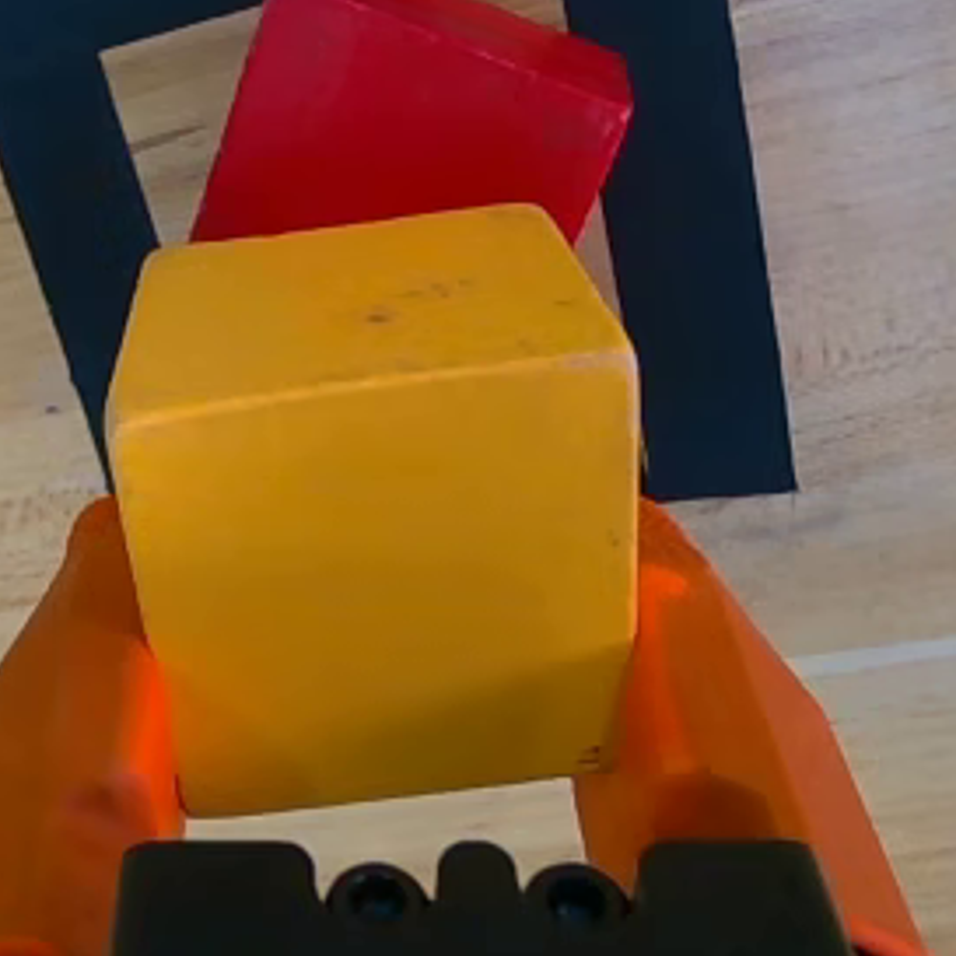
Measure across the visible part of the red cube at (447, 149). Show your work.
True span ≈ 4.0 cm
Edge pixels: (241, 85), (598, 197)
Apparent span = sqrt((598 - 241)^2 + (197 - 85)^2) = 374 px
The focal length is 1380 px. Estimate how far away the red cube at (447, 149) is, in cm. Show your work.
Distance = focal length * true span / apparent span = 1380 * 4.0 / 374 = 14.8 cm
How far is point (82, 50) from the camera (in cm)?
18.9
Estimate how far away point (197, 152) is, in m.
0.191
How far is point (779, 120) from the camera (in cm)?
17.6
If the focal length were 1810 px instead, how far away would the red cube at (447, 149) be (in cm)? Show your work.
Distance = focal length * true span / apparent span = 1810 * 4.0 / 374 = 19.4 cm
